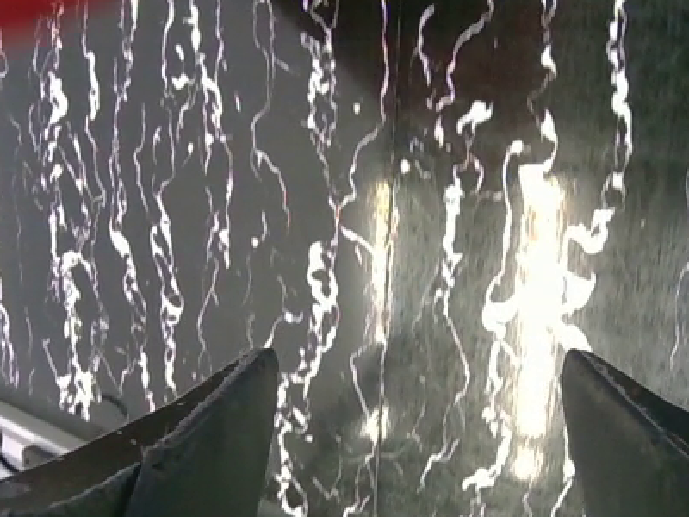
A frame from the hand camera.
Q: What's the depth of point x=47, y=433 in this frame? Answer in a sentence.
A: The range from the camera to point x=47, y=433 is 27.7 in.
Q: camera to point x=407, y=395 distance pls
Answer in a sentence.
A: Measured from the camera, point x=407, y=395 is 16.4 in away.
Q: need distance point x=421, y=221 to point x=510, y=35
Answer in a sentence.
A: A straight line from point x=421, y=221 to point x=510, y=35 would be 4.5 in long.
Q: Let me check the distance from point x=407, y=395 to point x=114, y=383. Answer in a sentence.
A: Going straight from point x=407, y=395 to point x=114, y=383 covers 12.4 in.
